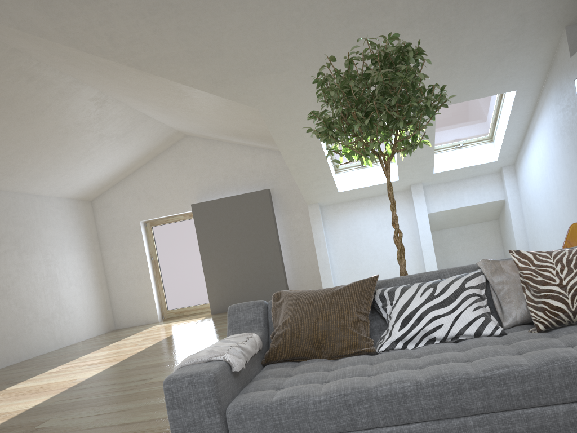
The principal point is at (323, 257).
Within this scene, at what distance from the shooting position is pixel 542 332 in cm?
199

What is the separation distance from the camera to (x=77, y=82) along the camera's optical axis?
6.68 metres

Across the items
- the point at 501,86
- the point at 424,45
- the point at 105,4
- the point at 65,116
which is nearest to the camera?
the point at 105,4

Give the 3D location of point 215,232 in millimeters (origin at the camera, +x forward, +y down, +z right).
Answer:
(9939, -517, -2138)

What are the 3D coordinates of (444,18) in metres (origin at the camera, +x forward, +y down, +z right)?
(5.28, -2.53, 1.28)

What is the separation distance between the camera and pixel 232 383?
191 centimetres

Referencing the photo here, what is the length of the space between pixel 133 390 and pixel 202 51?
11.5ft

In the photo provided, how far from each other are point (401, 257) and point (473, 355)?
112 cm

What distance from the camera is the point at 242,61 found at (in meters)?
5.51

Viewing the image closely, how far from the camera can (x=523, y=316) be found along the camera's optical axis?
213 cm

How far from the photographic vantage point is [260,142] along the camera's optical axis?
367 inches

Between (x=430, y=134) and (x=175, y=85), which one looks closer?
(x=175, y=85)

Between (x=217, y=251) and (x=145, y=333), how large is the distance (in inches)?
84.3

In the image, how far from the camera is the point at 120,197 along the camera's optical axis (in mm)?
10500

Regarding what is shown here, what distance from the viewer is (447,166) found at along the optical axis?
8.41 meters

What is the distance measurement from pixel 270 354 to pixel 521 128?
6531mm

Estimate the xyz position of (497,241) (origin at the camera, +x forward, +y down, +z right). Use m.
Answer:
(9.55, -0.32, 3.33)

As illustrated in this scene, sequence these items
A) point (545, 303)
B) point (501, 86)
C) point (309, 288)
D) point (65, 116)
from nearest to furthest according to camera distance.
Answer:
1. point (545, 303)
2. point (501, 86)
3. point (65, 116)
4. point (309, 288)

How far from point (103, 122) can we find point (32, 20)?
3.39 meters

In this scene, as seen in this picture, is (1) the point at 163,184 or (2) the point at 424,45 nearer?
(2) the point at 424,45

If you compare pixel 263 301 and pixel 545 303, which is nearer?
pixel 545 303

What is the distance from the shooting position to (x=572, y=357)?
63.3 inches

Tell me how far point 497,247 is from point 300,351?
26.5 ft
